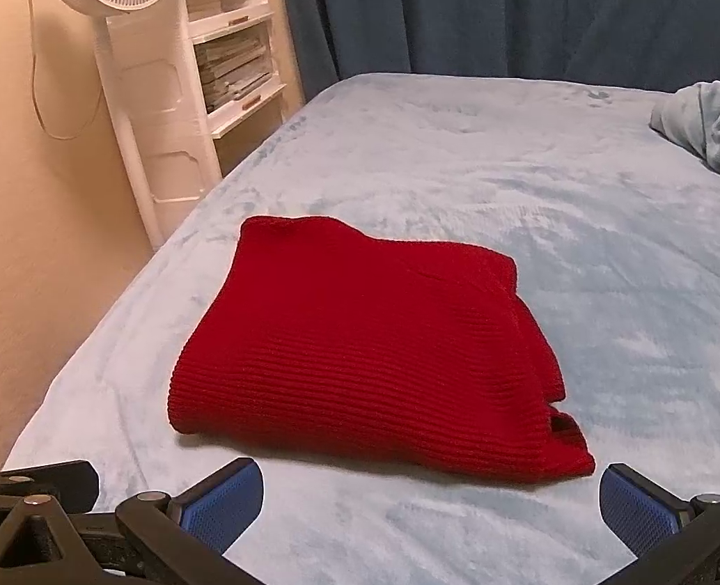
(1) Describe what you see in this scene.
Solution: A folded red ribbed-knit item lies on a bed with a pale blue plush cover. White shelving stands against the wall on the left, and a dark blue curtain hangs behind the bed. Black gripper parts with blue pads reach in from the bottom edge.
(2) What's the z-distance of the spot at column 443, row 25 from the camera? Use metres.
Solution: 1.282 metres
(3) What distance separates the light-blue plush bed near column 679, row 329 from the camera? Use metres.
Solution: 0.461 metres
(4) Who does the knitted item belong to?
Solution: The photo doesn't show who owns it.
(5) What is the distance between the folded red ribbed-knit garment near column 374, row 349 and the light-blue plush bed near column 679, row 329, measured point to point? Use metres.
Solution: 0.323 metres
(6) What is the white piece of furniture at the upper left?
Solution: A shelving unit.
